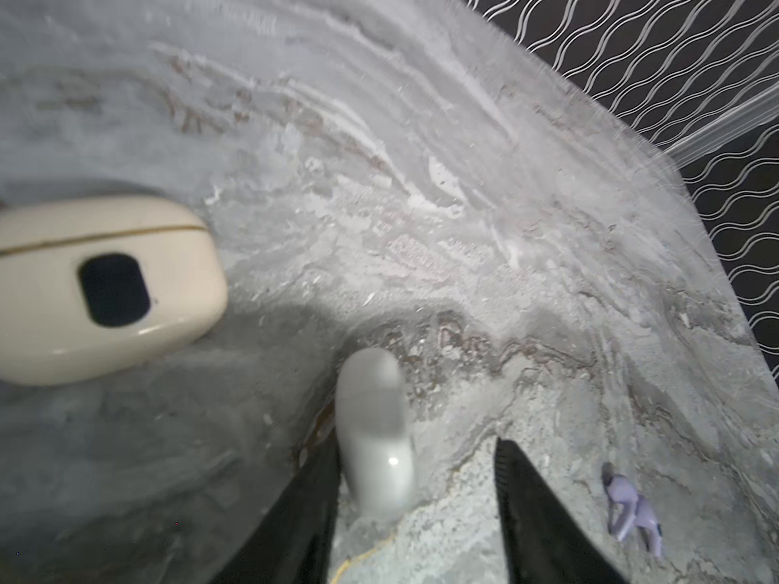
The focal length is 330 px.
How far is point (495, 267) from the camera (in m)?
0.22
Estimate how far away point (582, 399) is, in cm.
22.2
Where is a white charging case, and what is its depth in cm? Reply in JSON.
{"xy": [94, 281], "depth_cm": 8.3}
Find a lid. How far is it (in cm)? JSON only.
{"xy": [58, 222], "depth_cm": 8.4}
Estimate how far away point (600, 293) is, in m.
0.29
